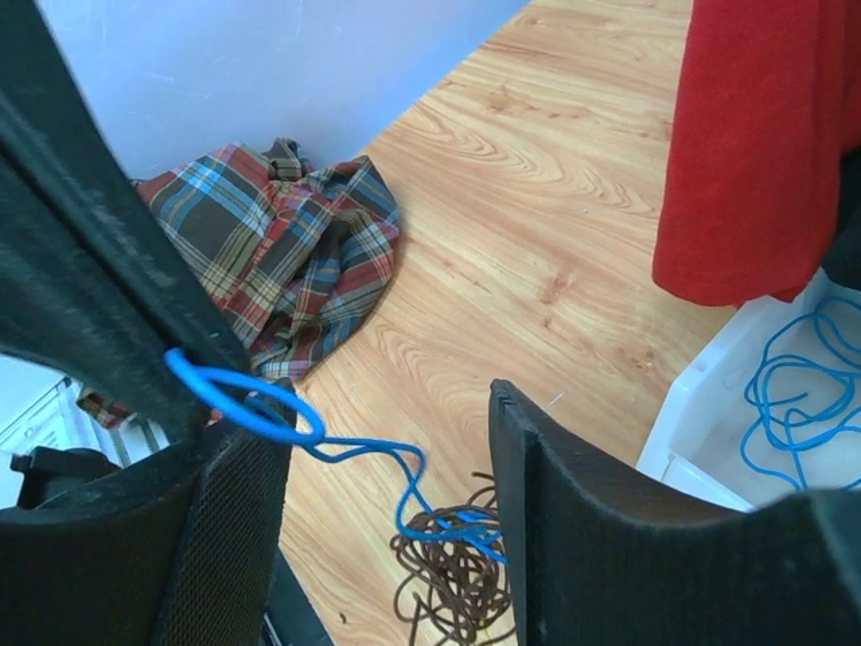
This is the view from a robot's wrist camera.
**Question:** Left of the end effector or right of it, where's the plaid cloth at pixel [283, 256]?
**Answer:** Left!

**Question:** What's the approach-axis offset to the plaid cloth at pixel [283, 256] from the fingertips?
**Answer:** I'd say 10.5 in.

